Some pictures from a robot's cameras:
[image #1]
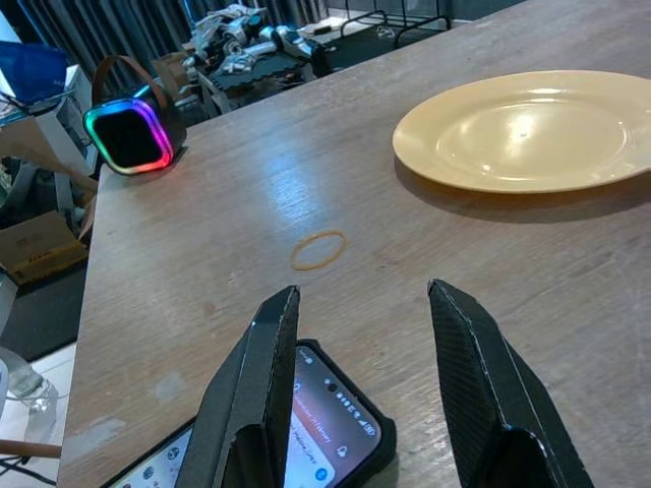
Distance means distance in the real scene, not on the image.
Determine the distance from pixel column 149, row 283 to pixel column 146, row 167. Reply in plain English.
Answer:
About 9.0 inches apart.
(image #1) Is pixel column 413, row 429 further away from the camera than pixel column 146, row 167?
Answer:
no
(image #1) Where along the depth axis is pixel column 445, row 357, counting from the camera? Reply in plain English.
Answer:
Roughly 3.7 inches.
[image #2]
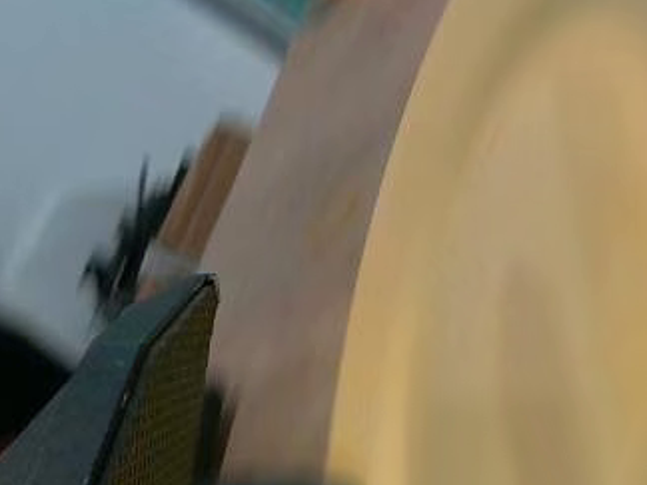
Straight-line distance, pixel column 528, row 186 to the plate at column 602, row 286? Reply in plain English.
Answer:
Looks like 1.7 inches.
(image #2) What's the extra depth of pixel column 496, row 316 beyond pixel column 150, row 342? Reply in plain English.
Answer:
It's 3.6 inches farther away.
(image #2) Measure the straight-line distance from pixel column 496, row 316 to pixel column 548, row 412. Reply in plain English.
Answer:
approx 1.3 inches
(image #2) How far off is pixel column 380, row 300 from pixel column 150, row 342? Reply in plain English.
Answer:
The distance is about 6.3 inches.
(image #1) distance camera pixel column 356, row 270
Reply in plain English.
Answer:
I'd estimate 10.3 inches.
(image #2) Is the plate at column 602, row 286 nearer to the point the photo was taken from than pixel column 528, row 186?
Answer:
yes
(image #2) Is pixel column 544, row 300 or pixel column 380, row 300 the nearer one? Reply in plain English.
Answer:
Pixel column 544, row 300.
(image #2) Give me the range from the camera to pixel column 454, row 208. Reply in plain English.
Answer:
Somewhere near 8.5 inches.
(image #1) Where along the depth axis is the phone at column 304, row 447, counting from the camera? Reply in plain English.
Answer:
It's about 6.3 inches away.
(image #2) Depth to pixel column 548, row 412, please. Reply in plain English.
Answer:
It's 6.1 inches away.
